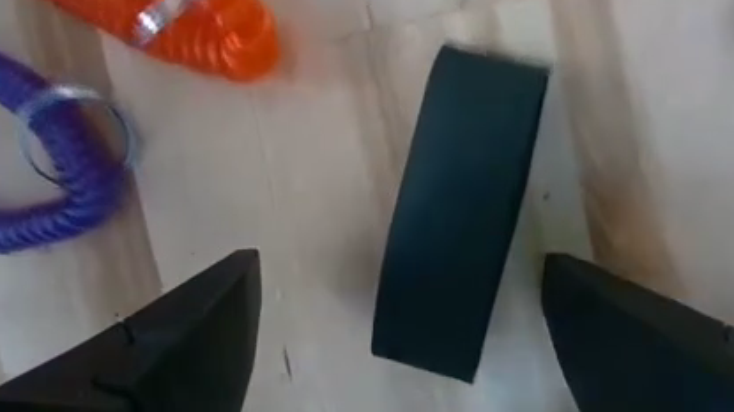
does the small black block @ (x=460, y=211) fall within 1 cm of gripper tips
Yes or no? No
